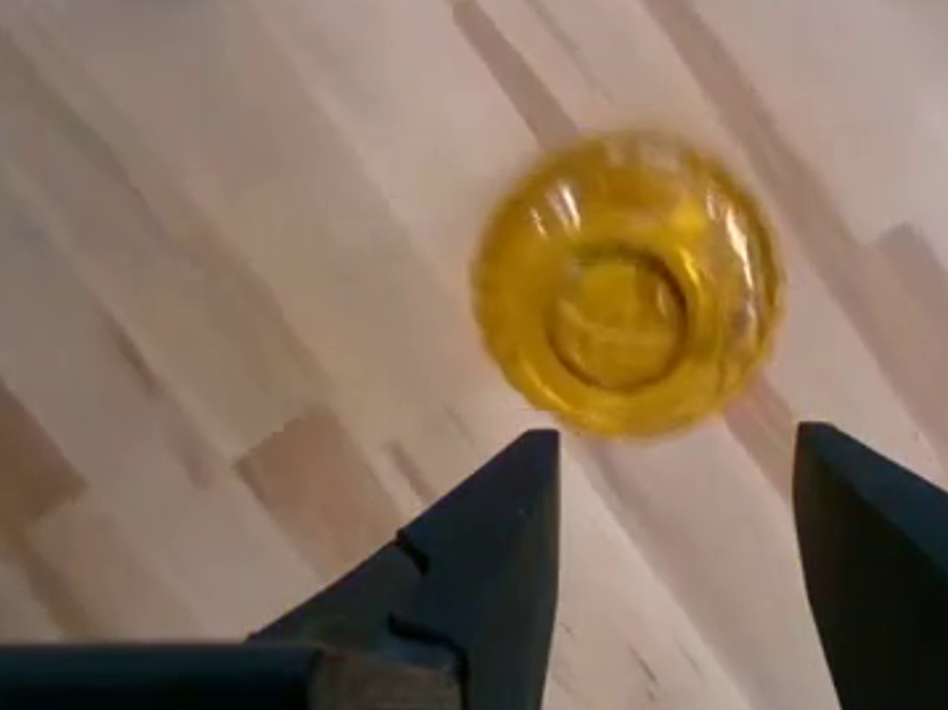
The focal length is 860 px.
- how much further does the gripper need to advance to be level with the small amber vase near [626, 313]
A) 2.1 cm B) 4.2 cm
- B
